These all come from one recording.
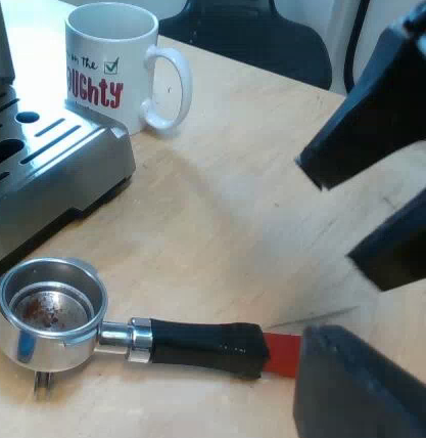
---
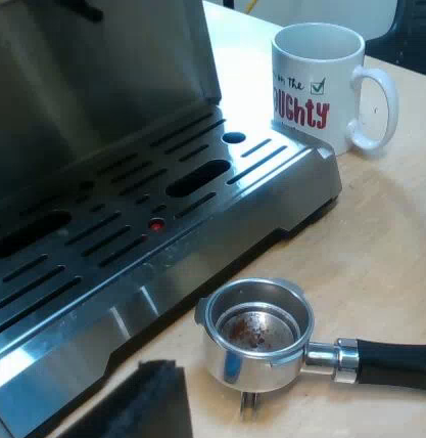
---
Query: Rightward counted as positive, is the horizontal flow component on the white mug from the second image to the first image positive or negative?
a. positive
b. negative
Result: b
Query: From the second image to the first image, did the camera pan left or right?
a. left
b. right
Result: b
